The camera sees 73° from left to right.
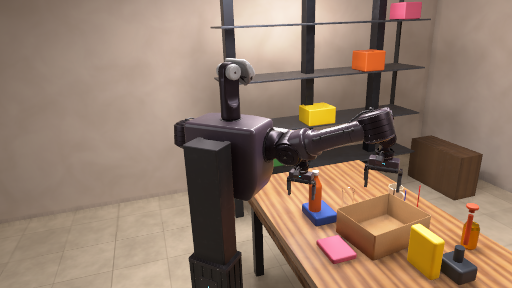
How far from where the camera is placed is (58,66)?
306.6cm

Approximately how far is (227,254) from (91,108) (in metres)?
2.584

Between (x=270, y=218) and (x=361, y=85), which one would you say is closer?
(x=270, y=218)

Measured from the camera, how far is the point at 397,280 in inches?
54.76

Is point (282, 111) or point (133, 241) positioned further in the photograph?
point (282, 111)

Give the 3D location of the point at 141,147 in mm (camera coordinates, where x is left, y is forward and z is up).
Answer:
(1152, 3509, -35)

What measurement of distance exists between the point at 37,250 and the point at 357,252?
2.652 metres

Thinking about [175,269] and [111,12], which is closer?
[175,269]

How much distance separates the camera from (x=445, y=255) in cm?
141.8

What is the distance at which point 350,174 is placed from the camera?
2.354 m

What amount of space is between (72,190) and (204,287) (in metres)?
2.687

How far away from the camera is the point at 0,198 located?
3.243 m

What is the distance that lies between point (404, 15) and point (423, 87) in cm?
167.1

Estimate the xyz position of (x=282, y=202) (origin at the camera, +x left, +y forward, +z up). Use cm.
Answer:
(-15.4, 202.2, -33.9)

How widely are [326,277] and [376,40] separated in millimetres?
2414

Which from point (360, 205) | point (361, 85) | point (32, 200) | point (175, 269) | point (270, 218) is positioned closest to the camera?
point (360, 205)

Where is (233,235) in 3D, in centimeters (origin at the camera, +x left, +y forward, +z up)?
(8.1, 125.1, -32.8)

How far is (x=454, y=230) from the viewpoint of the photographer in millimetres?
1700

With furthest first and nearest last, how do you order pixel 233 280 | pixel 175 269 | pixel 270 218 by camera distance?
pixel 175 269
pixel 270 218
pixel 233 280

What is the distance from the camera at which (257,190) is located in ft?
4.063

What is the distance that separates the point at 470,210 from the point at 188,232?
7.543ft

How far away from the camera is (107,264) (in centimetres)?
268.6

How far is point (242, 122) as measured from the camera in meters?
1.215
